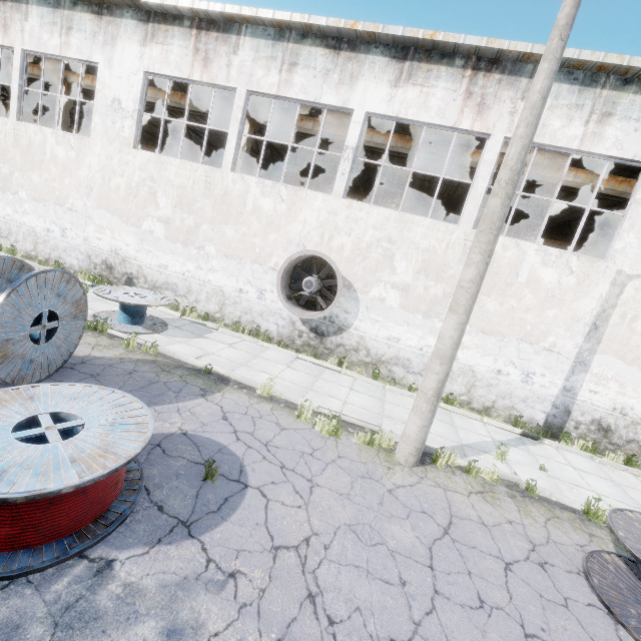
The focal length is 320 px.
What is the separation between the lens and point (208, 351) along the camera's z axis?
9281 mm

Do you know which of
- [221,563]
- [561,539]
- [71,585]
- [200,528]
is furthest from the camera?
[561,539]

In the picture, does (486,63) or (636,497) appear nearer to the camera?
(636,497)

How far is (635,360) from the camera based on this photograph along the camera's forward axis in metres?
9.07

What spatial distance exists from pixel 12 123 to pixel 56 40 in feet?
12.3

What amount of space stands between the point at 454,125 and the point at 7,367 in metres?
11.7

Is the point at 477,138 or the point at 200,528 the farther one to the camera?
the point at 477,138

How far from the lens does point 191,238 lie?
11828 mm

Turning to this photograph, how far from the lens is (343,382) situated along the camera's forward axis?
32.0ft

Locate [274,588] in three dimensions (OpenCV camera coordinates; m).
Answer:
(-0.49, 2.86, 3.42)

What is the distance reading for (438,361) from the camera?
593cm

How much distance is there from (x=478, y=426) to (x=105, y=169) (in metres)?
15.8

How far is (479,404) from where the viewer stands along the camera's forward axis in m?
10.2

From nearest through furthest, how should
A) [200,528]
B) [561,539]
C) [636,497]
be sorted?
[200,528] < [561,539] < [636,497]

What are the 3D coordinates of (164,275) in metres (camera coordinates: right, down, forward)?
(-5.98, -1.71, 12.31)

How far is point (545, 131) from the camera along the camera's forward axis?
8.85 m

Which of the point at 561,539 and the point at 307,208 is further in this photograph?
the point at 307,208

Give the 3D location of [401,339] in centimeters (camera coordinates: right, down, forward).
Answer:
(265, 61, 1053)

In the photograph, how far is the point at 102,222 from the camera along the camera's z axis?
12.7 m

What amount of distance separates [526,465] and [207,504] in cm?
737

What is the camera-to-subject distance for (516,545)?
5.00m

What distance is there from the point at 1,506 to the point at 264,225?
9.64 metres

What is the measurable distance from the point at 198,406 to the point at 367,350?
6.03 metres
